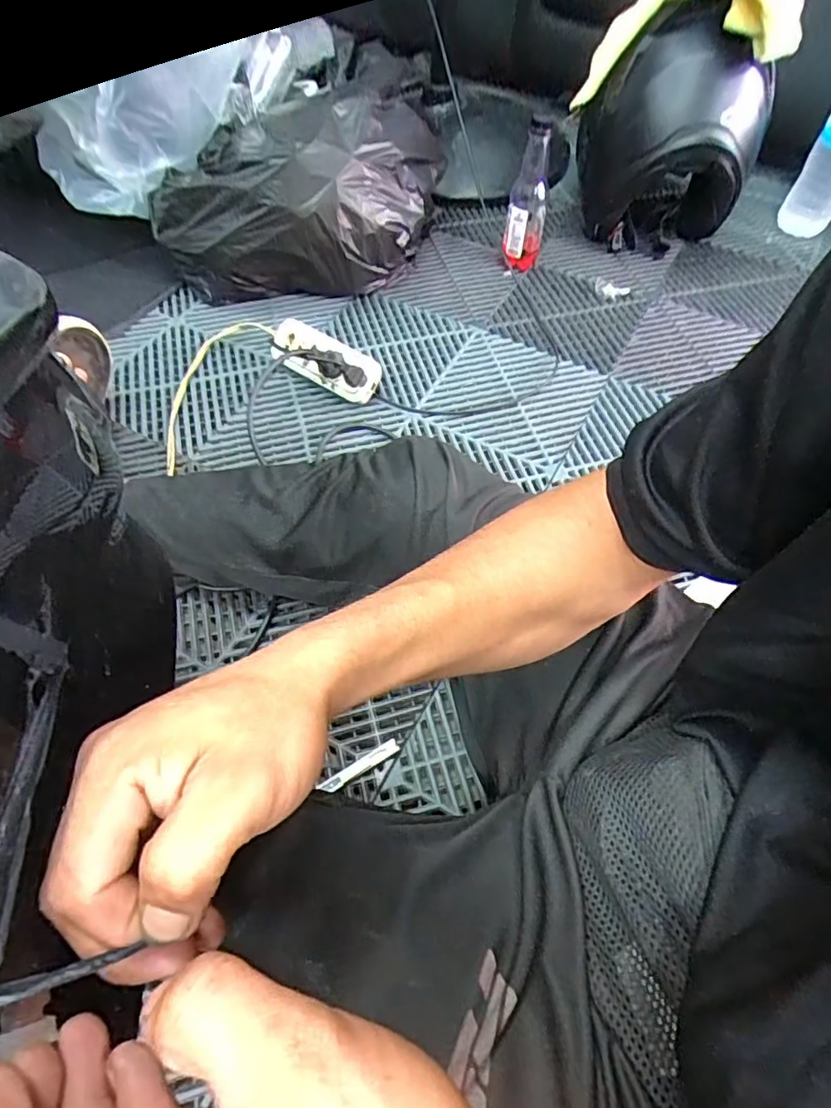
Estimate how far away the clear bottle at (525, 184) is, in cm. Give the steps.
Endpoints: (543, 117), (518, 272)
Real size: about 22.7 cm
Size in pixels = sqrt((543 - 518)^2 + (272 - 117)^2) = 157 px
Focal length: about 580 px
Distance from the camera = focal length * real size / size in pixels = 580 * 22.7 / 157 = 83.9 cm
